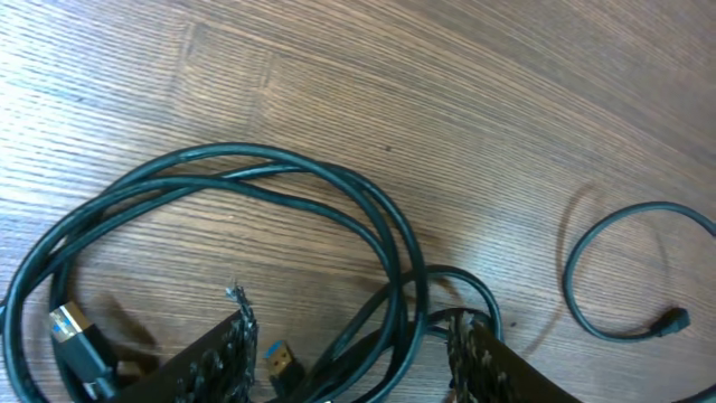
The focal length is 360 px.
Am I, at my fingertips, closer than 600 mm to the black plug near (675,320)?
[A] No
[B] Yes
=> [B] Yes
